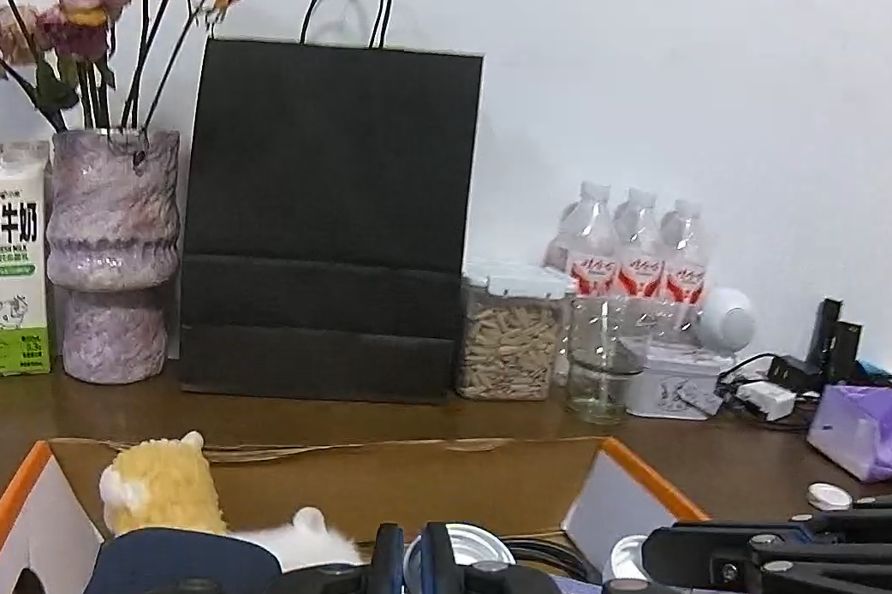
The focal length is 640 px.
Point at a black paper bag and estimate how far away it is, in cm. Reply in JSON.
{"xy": [333, 220], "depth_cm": 55.4}
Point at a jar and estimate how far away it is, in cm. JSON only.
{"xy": [508, 335], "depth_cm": 61.4}
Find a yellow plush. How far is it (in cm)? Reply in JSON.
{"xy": [162, 490], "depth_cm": 27.2}
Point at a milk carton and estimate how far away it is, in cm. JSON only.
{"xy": [12, 263], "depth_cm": 53.2}
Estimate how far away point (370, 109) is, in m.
0.53
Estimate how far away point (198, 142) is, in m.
0.52
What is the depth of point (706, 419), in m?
0.64
